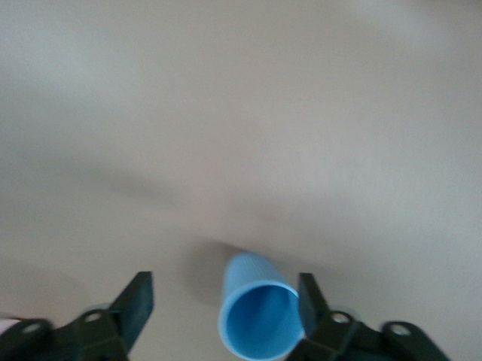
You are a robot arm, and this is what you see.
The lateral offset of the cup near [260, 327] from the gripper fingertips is 2.8 centimetres right.
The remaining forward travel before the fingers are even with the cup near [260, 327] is 13.5 centimetres.
